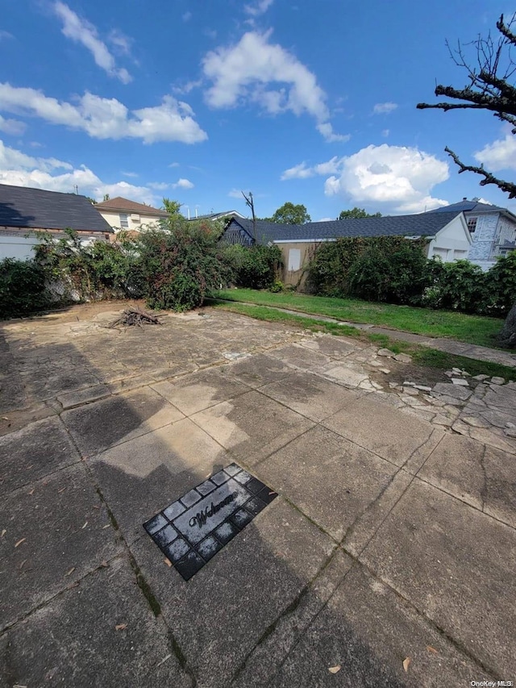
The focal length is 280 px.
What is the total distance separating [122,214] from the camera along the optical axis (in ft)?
84.6

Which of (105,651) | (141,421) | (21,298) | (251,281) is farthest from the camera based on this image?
(251,281)

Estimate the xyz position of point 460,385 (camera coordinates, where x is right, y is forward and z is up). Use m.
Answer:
(2.73, 3.79, -0.56)

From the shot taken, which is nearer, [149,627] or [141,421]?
[149,627]

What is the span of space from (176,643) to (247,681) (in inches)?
12.9

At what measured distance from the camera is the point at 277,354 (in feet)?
16.3

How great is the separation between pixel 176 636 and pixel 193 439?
4.72 ft

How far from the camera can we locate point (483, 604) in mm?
1378

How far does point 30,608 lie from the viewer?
132 centimetres

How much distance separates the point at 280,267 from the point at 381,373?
10.7m

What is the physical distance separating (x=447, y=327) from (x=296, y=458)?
616 centimetres

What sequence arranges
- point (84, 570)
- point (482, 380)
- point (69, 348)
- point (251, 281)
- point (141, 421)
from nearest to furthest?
1. point (84, 570)
2. point (141, 421)
3. point (482, 380)
4. point (69, 348)
5. point (251, 281)

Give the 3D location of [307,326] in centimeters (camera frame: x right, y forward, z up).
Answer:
(120, 680, 43)

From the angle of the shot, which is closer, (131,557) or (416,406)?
(131,557)

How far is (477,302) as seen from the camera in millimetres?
8164

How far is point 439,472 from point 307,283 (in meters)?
11.5

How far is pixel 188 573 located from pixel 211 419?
4.89ft

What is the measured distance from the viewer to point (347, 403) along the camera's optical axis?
10.8 feet

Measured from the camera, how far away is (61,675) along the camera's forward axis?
43.6 inches

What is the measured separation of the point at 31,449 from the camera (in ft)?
7.88

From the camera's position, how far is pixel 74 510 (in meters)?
1.83

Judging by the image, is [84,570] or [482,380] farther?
[482,380]

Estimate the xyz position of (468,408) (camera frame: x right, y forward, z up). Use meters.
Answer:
(2.40, 3.22, -0.74)
